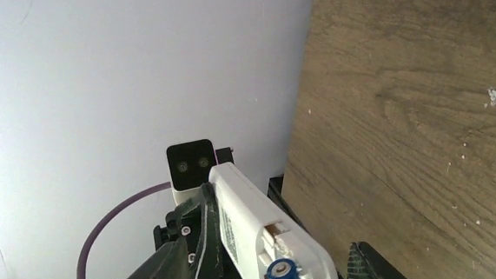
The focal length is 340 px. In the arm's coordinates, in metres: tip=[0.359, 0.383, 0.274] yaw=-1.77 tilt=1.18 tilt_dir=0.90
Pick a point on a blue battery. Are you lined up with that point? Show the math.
Blue battery: at (282, 275)
Where the gripper would land if it went straight down: right of the picture
Error right in the picture ≈ -0.015 m
Error up in the picture ≈ -0.011 m
Picture right, in the arm's axes = (cos(yaw), sin(yaw)) = (cos(-1.77), sin(-1.77)) = (-0.198, -0.980)
Picture up, in the arm's axes = (-sin(yaw), cos(yaw)) = (0.980, -0.198)
Move = error right × picture right + error up × picture up = -0.015 × (-0.198, -0.980) + (-0.011) × (0.980, -0.198) = (-0.008, 0.017) m
Goal = tip + move = (0.359, 0.383) + (-0.008, 0.017) = (0.351, 0.400) m
Length of the move = √((-0.008)² + 0.017²) = 0.019 m
Lined up (within 0.02 m)? 0.019 < 0.02, so yes
